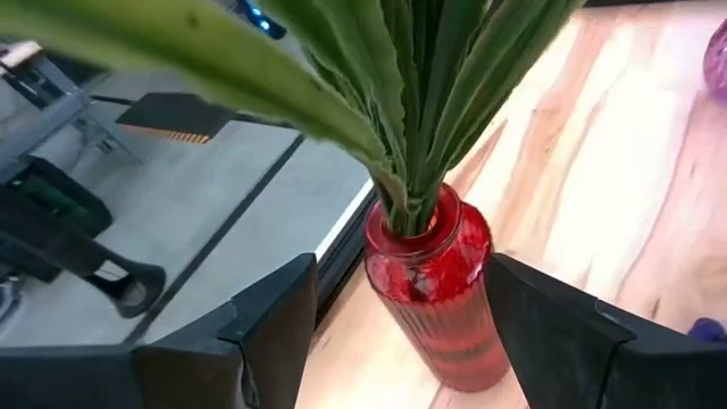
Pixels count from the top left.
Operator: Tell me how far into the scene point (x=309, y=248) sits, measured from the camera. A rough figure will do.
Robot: 147 centimeters
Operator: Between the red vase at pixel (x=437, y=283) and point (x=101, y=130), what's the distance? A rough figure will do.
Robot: 326 centimeters
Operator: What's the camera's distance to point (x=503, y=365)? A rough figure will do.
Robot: 20 centimeters
